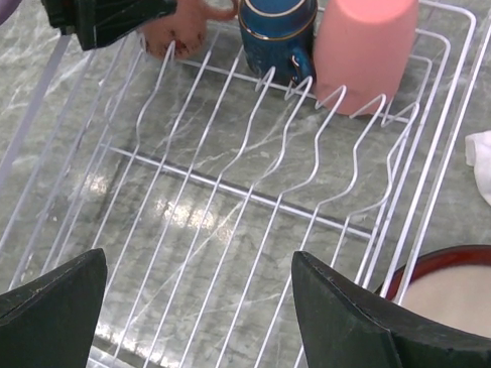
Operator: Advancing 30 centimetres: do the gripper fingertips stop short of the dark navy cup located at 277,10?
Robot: nope
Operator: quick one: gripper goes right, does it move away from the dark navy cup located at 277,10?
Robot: nope
